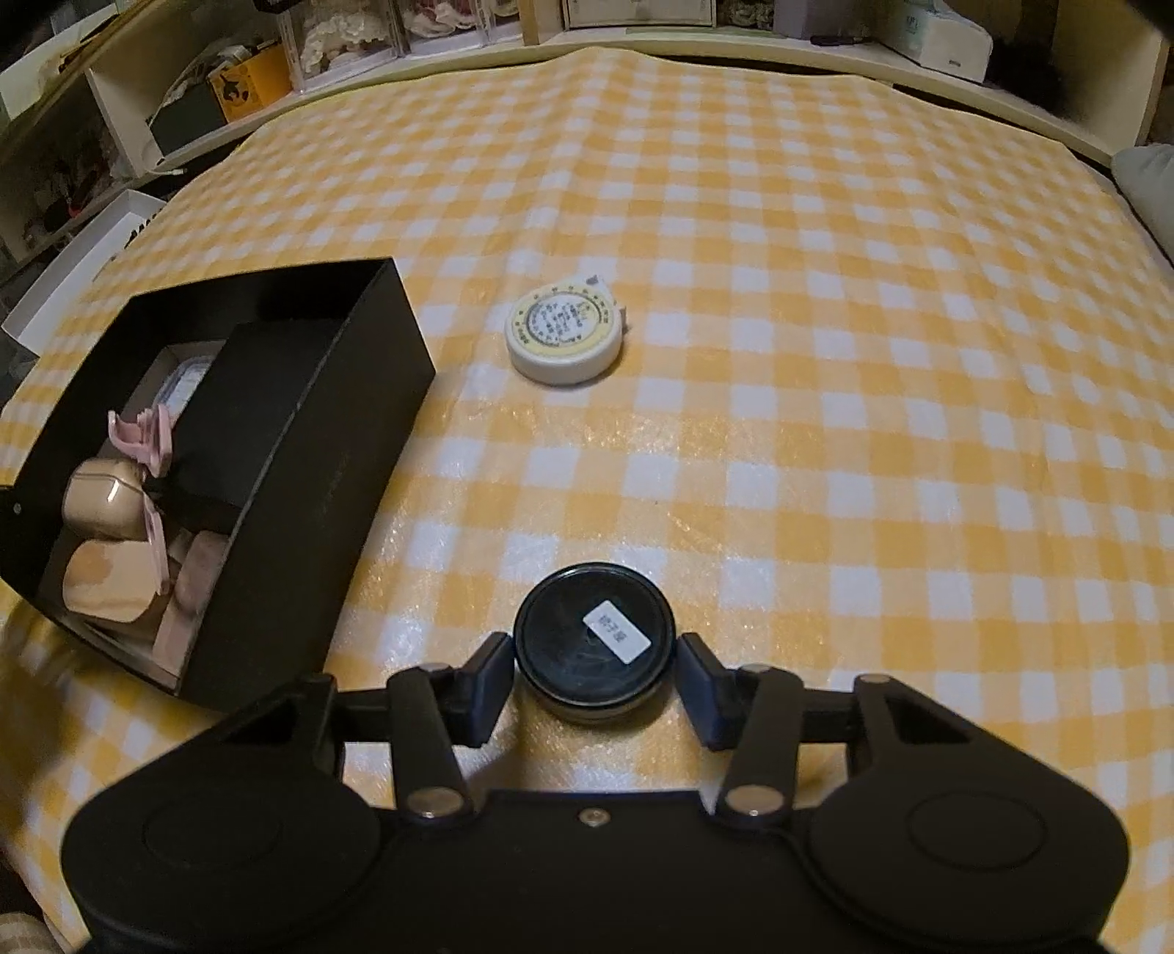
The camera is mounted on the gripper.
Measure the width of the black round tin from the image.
Probably around 4.2 centimeters.

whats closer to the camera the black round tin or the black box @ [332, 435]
It looks like the black round tin is nearer.

